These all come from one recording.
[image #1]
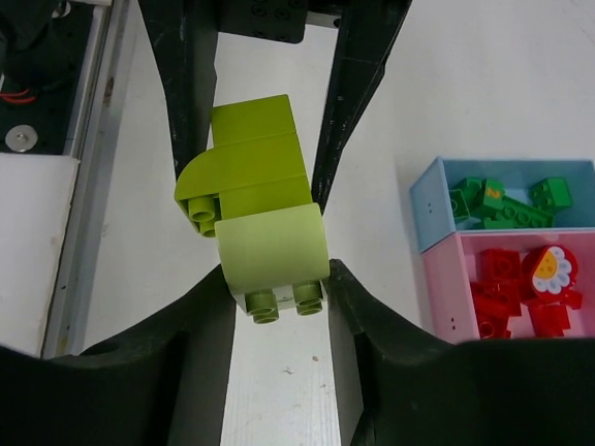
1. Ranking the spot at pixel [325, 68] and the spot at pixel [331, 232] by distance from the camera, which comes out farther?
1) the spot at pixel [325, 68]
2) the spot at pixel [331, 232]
1
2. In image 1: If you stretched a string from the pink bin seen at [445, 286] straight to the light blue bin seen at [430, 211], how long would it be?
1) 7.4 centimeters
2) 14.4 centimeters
1
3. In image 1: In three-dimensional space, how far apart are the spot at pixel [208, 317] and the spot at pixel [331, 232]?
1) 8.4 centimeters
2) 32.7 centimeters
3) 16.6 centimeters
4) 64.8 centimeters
2
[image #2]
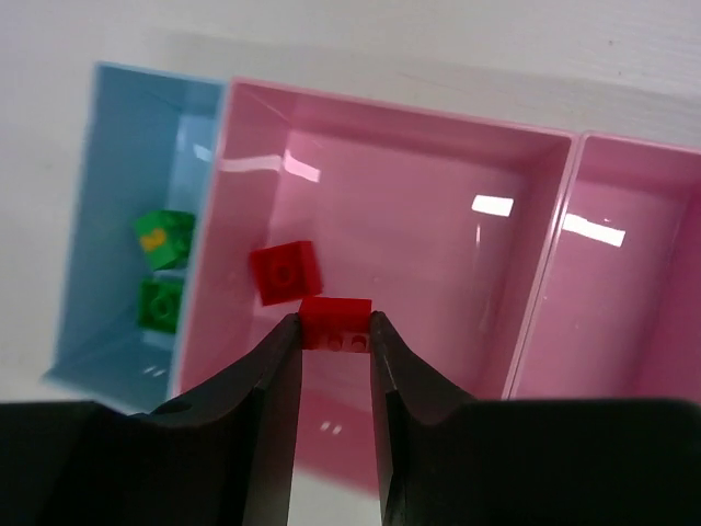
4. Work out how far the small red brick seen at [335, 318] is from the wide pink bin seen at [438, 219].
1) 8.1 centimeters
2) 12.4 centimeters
2
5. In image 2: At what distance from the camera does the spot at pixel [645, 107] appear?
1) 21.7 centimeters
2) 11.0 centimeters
1
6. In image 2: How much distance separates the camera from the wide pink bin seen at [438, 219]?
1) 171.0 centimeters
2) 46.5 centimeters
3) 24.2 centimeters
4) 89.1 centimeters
3
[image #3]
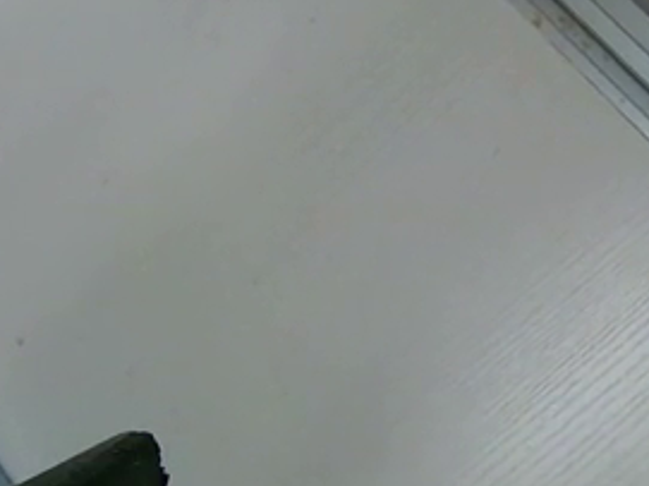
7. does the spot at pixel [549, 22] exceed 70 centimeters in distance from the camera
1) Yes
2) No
2
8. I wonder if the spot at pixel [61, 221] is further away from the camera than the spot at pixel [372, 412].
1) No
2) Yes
2
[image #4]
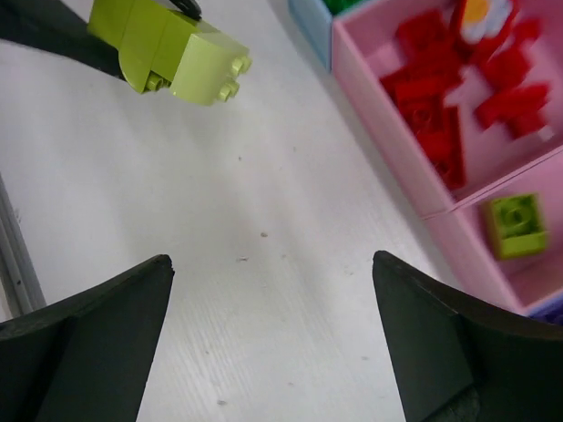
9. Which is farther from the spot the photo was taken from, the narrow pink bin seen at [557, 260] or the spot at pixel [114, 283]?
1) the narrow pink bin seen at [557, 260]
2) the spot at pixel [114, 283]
1
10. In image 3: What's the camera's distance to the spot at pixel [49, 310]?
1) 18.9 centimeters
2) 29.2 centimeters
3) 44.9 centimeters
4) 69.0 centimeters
3
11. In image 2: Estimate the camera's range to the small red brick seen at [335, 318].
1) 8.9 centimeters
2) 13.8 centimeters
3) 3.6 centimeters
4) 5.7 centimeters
2
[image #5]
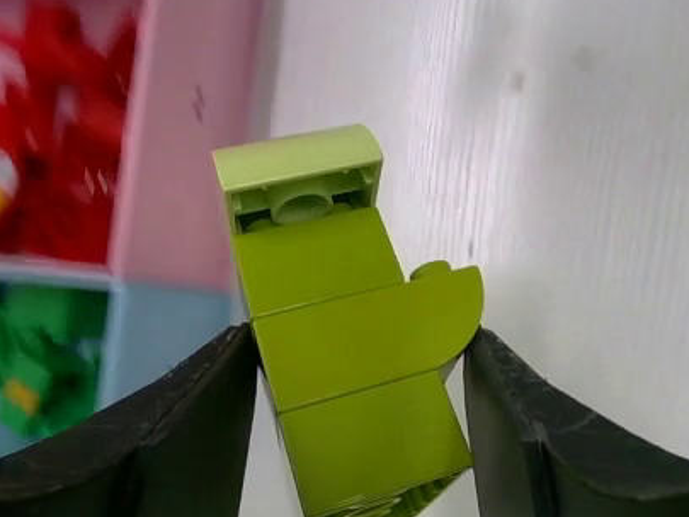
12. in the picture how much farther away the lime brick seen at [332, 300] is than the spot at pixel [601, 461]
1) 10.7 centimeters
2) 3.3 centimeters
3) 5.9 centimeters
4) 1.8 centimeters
3
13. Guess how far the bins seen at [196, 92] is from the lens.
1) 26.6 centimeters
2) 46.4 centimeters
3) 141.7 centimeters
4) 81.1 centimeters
1
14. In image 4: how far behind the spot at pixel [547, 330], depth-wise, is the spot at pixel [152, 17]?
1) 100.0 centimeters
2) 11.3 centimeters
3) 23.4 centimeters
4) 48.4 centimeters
2
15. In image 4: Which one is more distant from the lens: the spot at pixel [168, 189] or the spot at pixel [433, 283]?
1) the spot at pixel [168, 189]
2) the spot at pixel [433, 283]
1
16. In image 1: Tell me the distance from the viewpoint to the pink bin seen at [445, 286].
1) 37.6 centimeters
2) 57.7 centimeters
1
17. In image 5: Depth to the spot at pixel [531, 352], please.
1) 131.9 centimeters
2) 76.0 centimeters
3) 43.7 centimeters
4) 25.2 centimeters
4
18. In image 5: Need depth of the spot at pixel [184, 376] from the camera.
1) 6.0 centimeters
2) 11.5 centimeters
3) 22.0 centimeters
2
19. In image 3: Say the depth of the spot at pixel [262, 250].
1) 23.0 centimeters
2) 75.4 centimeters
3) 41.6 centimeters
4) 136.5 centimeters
3
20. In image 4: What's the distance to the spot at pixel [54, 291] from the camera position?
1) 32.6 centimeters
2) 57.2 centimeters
1
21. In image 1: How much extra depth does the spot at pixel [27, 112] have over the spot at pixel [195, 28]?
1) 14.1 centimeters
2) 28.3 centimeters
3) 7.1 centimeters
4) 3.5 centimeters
2
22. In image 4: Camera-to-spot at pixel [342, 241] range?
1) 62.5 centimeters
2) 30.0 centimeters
2
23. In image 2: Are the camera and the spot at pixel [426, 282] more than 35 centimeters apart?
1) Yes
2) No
2
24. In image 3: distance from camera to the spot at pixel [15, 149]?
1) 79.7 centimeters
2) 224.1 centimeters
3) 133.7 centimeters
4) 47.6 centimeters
4
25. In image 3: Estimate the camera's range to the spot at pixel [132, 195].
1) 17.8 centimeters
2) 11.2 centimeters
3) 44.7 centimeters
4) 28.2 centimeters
3
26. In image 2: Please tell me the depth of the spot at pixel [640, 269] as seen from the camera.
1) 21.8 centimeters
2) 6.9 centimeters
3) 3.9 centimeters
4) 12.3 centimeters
1
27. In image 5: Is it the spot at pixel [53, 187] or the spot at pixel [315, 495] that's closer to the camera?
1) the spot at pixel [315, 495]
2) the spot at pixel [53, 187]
1
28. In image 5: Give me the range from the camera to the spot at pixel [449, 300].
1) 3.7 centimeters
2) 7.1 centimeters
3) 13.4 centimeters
3
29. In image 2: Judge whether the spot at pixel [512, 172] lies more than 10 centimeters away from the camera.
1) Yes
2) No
1
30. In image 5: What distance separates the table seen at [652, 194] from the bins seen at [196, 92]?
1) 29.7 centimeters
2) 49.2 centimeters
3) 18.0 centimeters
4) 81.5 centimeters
3
